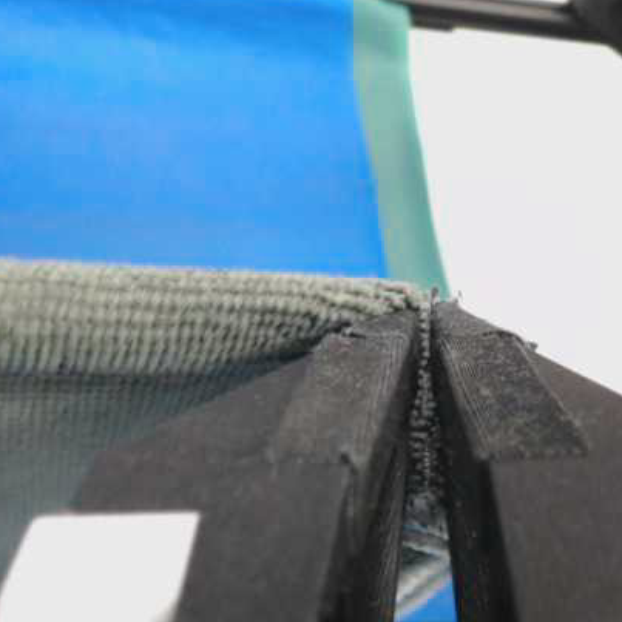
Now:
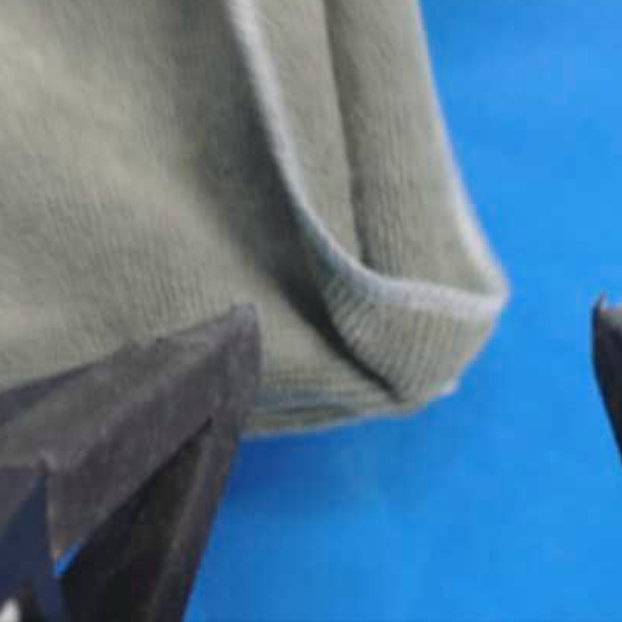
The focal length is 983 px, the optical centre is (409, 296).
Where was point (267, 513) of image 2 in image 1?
out of view
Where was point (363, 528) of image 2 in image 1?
out of view
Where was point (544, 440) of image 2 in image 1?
out of view
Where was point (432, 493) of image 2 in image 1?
out of view
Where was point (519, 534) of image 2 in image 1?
out of view
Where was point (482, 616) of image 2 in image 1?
out of view
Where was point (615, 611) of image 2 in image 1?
out of view
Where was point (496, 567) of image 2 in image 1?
out of view
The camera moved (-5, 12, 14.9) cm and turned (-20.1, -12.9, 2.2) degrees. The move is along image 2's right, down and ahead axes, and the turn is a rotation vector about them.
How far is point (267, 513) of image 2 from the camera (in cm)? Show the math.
Match in image 1: out of view, so can't triangulate
Depth by eye ≈ 21.9 cm
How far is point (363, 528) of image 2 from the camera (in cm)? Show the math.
Match in image 1: out of view, so can't triangulate
Depth by eye ≈ 22.1 cm
